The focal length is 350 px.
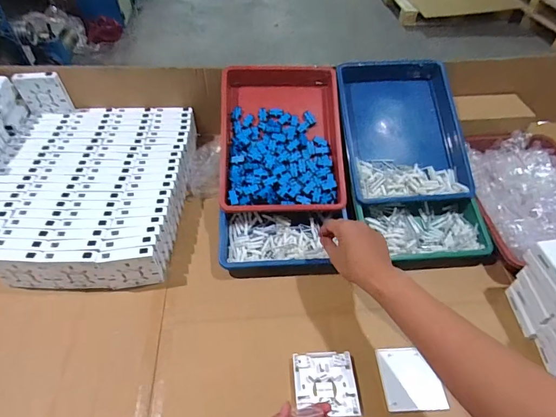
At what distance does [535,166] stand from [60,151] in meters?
0.986

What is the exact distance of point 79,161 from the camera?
70.1 centimetres

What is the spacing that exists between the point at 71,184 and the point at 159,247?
21.6cm

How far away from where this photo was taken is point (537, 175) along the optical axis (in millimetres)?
735

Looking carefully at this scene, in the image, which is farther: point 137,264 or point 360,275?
point 137,264

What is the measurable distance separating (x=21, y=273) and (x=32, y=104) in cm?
41.1

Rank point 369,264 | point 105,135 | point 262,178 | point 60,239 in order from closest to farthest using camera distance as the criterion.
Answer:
point 369,264 < point 60,239 < point 262,178 < point 105,135

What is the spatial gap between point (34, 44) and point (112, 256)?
2137 millimetres

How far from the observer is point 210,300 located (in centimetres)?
61.3

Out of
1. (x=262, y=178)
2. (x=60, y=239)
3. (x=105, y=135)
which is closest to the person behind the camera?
(x=60, y=239)

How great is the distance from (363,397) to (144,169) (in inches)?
21.57

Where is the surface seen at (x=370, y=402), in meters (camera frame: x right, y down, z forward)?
(0.131, 0.275, 0.500)

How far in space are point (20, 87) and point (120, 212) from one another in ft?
1.293

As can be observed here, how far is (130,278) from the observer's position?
603 millimetres

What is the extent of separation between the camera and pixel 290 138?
72.0 centimetres

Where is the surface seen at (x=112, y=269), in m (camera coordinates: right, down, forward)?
(-0.270, 0.100, 0.579)

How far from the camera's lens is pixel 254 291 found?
0.625 m

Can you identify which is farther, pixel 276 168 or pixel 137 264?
pixel 276 168

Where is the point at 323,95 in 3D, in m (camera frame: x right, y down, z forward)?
(0.097, -0.242, 0.761)

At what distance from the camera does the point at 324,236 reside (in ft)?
1.896

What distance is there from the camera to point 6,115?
766 mm

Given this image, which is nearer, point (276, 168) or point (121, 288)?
point (121, 288)

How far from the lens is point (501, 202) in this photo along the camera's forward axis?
72.5 centimetres
